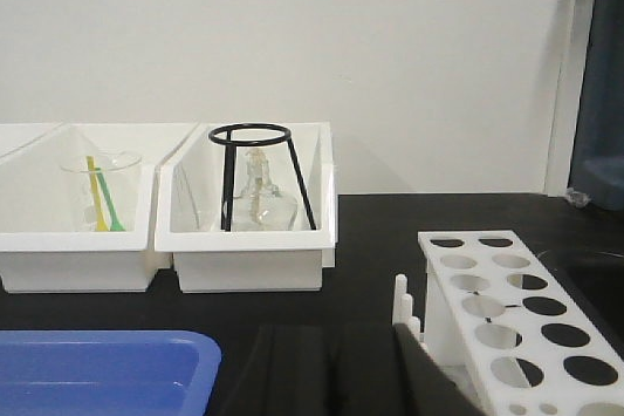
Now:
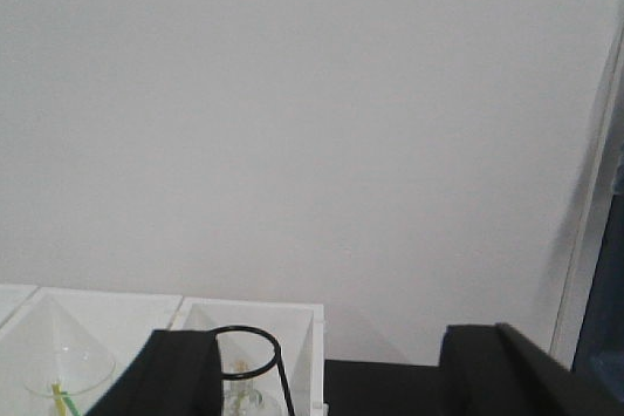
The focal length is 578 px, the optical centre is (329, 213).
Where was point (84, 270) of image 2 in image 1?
[105, 116]
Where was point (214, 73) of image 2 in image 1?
out of view
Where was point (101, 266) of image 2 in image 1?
[119, 111]
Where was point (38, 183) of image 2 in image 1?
[55, 30]
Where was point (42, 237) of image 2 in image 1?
[63, 85]
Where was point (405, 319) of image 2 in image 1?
[408, 146]
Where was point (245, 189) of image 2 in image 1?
[248, 22]
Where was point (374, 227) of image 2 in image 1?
[372, 53]
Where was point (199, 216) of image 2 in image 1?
[207, 53]
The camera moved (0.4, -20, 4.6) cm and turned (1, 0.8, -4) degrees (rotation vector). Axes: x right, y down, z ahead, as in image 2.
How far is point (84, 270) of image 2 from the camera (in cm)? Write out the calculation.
Match in image 1: (105, 116)
Lens distortion: small
With the camera's turn undone = (105, 116) rotated by (-1, -0.8, 4) degrees = (103, 110)
Disparity in y = 110 − 270 = -160 px
Pixels from centre = 110 − 213 = -103 px
Depth = (focal length × move down − pixels from centre × move ahead) ÷ disparity = (578 × (-20) − (-103) × 4.6) ÷ (-160) = (-11560 − (-473.8)) ÷ (-160) = -11086.2 ÷ (-160) = 69.3 cm
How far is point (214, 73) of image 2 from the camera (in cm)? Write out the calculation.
Match in image 1: out of view, so can't triangulate
Depth ≈ 62.4 cm
